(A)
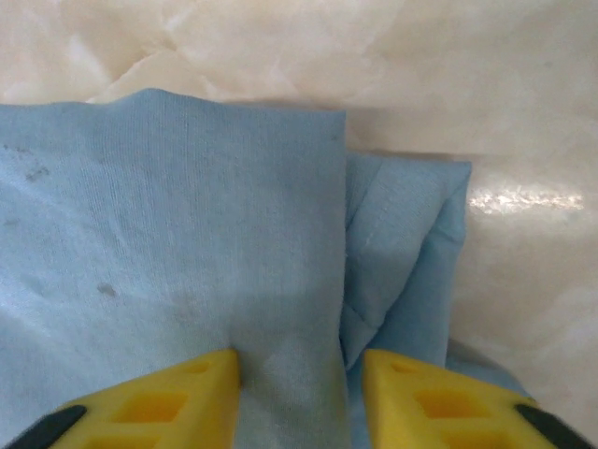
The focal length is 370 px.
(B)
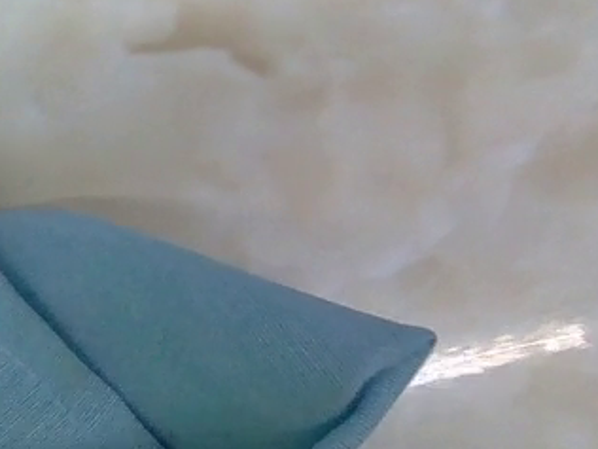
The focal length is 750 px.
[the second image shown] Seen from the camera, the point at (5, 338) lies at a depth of 11.6 centimeters.
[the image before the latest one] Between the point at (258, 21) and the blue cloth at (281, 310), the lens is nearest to the blue cloth at (281, 310).
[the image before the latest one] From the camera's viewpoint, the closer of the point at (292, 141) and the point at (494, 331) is the point at (292, 141).
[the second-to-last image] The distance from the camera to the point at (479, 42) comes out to 11.1 centimeters.
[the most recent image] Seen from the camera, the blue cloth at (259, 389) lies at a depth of 11.9 centimeters.
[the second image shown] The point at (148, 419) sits 11.9 centimeters from the camera.
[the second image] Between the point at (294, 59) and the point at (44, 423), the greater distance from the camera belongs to the point at (294, 59).
